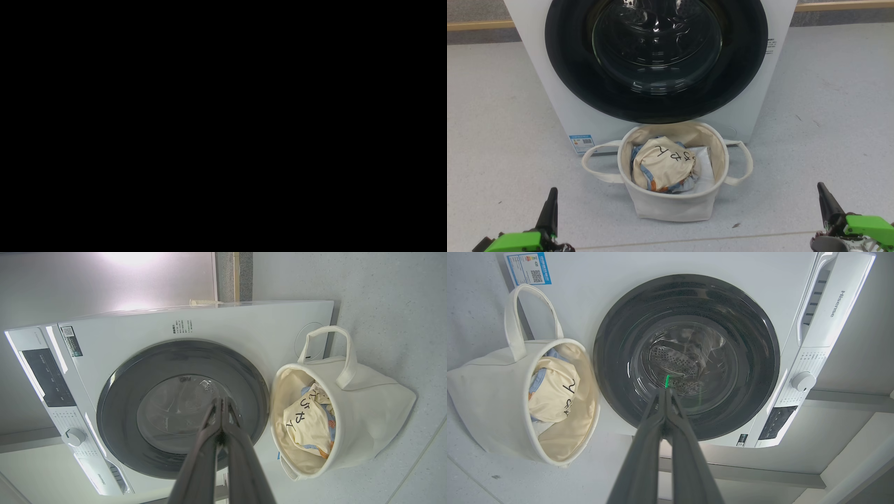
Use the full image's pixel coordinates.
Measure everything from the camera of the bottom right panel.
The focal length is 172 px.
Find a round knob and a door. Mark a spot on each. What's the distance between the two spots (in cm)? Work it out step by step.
Round knob: pixel (803, 382), depth ≈ 46.2 cm
Door: pixel (688, 357), depth ≈ 51.3 cm
Difference across the image ≈ 32.1 cm
Depth difference = 51.3 − 46.2 = 5.1 cm
Distance = √(difference across the image² + depth difference²) = √(32.1² + 5.1²) = 32.5 cm
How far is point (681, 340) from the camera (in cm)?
48.4
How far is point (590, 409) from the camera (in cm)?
54.9
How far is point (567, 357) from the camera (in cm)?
46.6
